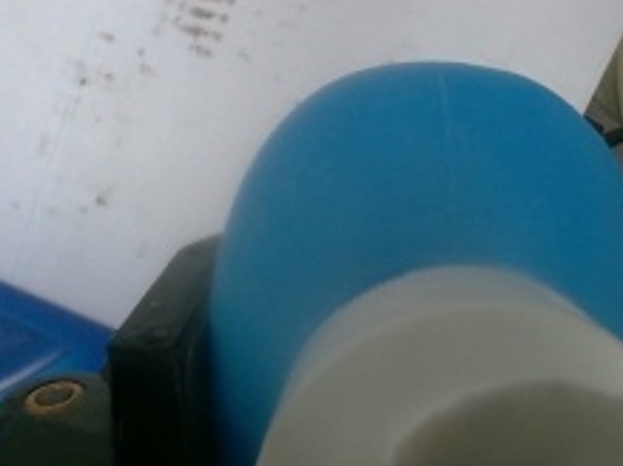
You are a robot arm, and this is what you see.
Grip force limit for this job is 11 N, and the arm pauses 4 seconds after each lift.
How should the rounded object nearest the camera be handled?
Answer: Gently, with a steady grip
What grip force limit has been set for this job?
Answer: The grip force limit is 11 N.
Tell me the distance from the viewpoint to the spot at column 430, row 223.
Answer: 74 millimetres
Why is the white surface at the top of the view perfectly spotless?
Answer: It isn't spotless; the white surface has dark marks and smudges on it.
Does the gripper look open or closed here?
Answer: Can't tell from this view
Find the distance between the spot at column 72, row 248 and the camera.
Answer: 420 millimetres
For this image, determine the depth of the spot at column 550, row 237.
Answer: 75 millimetres
closest to cam between the spot at column 453, row 132 and the spot at column 496, row 387?
Answer: the spot at column 496, row 387
